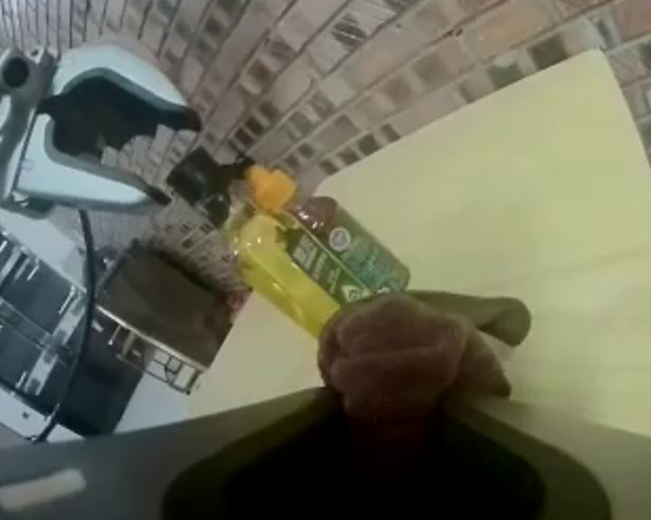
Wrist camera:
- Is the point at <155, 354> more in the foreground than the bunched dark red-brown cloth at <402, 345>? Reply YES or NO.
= NO
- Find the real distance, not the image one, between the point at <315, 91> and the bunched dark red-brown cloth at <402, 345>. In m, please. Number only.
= 0.556
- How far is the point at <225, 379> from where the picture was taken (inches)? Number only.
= 19.4
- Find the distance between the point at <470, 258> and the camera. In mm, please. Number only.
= 249
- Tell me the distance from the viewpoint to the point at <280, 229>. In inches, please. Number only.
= 8.3
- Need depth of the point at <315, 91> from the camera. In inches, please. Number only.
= 21.2
